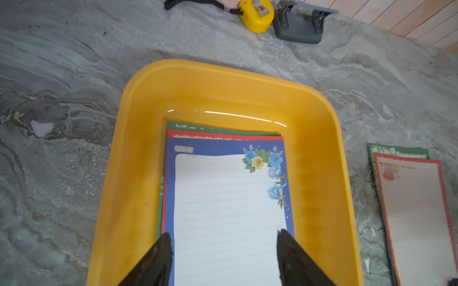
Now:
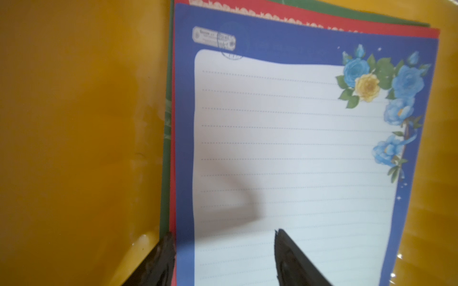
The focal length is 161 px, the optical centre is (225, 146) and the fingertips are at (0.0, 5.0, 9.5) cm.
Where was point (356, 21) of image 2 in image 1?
[246, 135]
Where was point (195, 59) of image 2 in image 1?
[175, 158]
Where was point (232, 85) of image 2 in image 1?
[193, 167]
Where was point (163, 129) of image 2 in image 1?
[159, 190]
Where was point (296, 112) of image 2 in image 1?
[225, 177]
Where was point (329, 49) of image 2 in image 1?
[237, 147]
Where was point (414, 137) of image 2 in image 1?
[285, 183]
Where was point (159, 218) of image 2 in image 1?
[155, 237]
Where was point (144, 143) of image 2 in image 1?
[149, 198]
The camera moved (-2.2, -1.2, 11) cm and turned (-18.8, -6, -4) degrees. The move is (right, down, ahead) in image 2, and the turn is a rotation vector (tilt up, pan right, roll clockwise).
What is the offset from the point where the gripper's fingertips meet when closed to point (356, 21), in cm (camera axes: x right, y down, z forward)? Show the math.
In image 1: (246, 135)
Lens distortion: small
Without the rotation = (246, 135) rotated by (18.8, 6, 4) degrees = (269, 80)
Parallax in x = 269 - 356 = -87 px
Pixels from centre = 269 - 225 = 44 px
Depth = (focal length * move right - pixels from centre * move ahead) / parallax = (161 * (-2.2) - 44 * 11) / (-87) = (-354.2 - 484) / (-87) = -838.2 / (-87) = 9.6 cm
Right of the camera ~ 7.9 cm
Down from the camera ~ -7.0 cm
Offset = (right, down, depth) - fingertips = (7.9, -7.0, 9.6) - (0.0, 5.0, 9.5) = (7.9, -12.0, 0.1) cm
Between the fingers? no
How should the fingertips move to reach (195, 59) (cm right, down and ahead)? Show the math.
In image 1: (175, 158)
Lens distortion: small, but non-square pixels can throw off triangulation
Depth ~ 8.6 cm
Right of the camera ~ -1.6 cm
Down from the camera ~ -4.4 cm
Offset = (right, down, depth) - fingertips = (-1.6, -4.4, 8.6) - (0.0, 5.0, 9.5) = (-1.6, -9.4, -0.9) cm
Between the fingers? no
